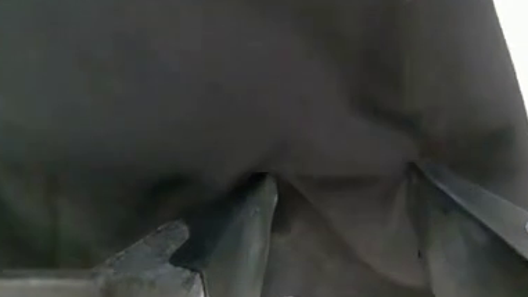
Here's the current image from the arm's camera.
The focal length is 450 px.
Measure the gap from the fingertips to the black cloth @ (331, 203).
about 5 millimetres
